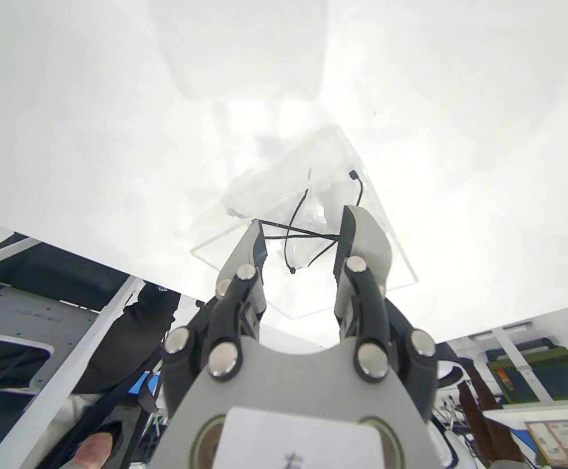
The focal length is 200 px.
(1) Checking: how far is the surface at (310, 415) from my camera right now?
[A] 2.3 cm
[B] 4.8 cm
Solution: B
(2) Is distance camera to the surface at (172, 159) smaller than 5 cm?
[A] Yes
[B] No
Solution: B
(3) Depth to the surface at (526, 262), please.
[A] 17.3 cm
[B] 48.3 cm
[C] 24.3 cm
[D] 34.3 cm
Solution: A
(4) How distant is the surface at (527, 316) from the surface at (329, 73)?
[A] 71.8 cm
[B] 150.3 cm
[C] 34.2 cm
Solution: C
